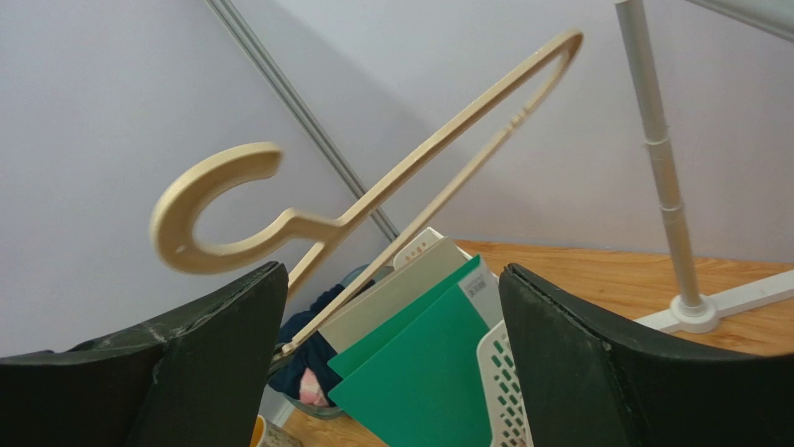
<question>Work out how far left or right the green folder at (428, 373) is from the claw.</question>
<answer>48 mm to the right</answer>
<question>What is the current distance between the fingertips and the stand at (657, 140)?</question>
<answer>approx. 401 mm</answer>
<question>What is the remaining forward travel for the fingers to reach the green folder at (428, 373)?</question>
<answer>approx. 93 mm</answer>
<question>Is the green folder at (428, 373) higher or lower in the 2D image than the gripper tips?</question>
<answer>lower</answer>
